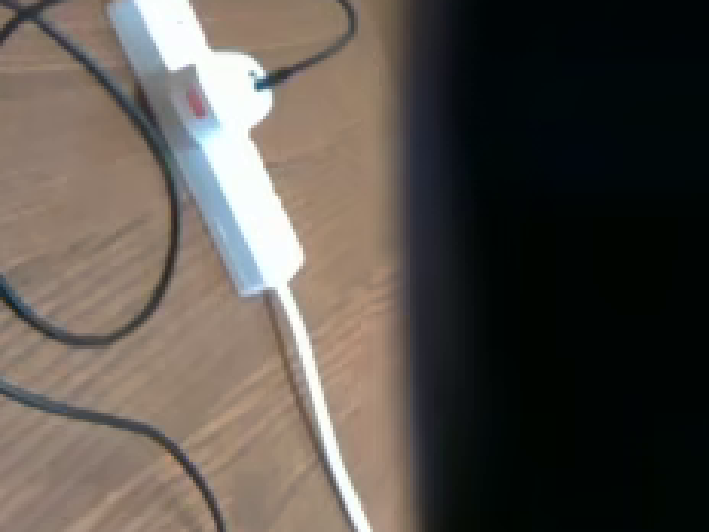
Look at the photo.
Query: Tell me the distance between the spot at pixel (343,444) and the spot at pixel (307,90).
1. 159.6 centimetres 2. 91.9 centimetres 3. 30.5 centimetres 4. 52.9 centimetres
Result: 3
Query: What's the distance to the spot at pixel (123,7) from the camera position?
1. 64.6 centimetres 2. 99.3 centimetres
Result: 1
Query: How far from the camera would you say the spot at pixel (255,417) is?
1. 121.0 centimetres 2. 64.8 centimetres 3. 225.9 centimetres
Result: 2
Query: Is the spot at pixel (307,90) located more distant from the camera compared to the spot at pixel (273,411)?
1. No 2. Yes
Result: 2
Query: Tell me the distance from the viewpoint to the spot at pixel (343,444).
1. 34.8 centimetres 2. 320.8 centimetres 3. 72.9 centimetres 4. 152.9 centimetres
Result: 3
